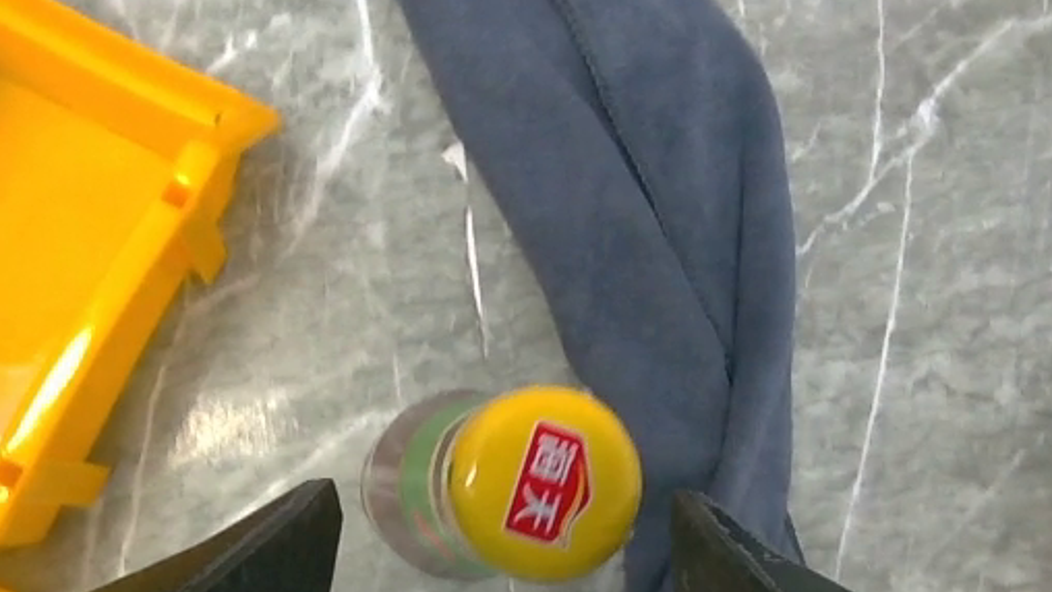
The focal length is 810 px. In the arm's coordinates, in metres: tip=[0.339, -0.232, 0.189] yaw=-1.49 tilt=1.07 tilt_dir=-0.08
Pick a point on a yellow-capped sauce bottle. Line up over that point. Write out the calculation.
Yellow-capped sauce bottle: at (518, 485)
Spot straight below the gripper: (503, 505)
Offset right in the picture ≈ -0.002 m
Offset up in the picture ≈ 0.002 m
Picture right, in the arm's axes = (cos(yaw), sin(yaw)) = (cos(-1.49), sin(-1.49)) = (0.081, -0.997)
Picture up, in the arm's axes = (-sin(yaw), cos(yaw)) = (0.997, 0.081)
Move = offset right × picture right + offset up × picture up = -0.002 × (0.081, -0.997) + 0.002 × (0.997, 0.081) = (0.002, 0.002) m
Target = tip + move = (0.339, -0.232) + (0.002, 0.002) = (0.341, -0.230) m
Length of the move = √(0.002² + 0.002²) = 0.003 m
Lined up already (within 0.02 m)? 0.003 < 0.02, so yes
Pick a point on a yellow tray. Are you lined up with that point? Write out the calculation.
Yellow tray: at (56, 164)
Spot straight below the gripper: (503, 505)
Offset right in the picture ≈ -0.131 m
Offset up in the picture ≈ 0.127 m
Picture right, in the arm's axes = (cos(yaw), sin(yaw)) = (cos(-1.49), sin(-1.49)) = (0.081, -0.997)
Picture up, in the arm's axes = (-sin(yaw), cos(yaw)) = (0.997, 0.081)
Move = offset right × picture right + offset up × picture up = -0.131 × (0.081, -0.997) + 0.127 × (0.997, 0.081) = (0.116, 0.141) m
Target = tip + move = (0.339, -0.232) + (0.116, 0.141) = (0.455, -0.091) m
Length of the move = √(0.116² + 0.141²) = 0.183 m
Lined up (within 0.02 m)? 0.183 ≥ 0.02, so no
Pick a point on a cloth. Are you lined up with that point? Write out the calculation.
Cloth: at (609, 102)
Spot straight below the gripper: (503, 505)
Offset right in the picture ≈ 0.077 m
Offset up in the picture ≈ 0.175 m
Picture right, in the arm's axes = (cos(yaw), sin(yaw)) = (cos(-1.49), sin(-1.49)) = (0.081, -0.997)
Picture up, in the arm's axes = (-sin(yaw), cos(yaw)) = (0.997, 0.081)
Move = offset right × picture right + offset up × picture up = 0.077 × (0.081, -0.997) + 0.175 × (0.997, 0.081) = (0.181, -0.063) m
Target = tip + move = (0.339, -0.232) + (0.181, -0.063) = (0.520, -0.295) m
Length of the move = √(0.181² + (-0.063)²) = 0.192 m
Lined up (within 0.02 m)? 0.192 ≥ 0.02, so no
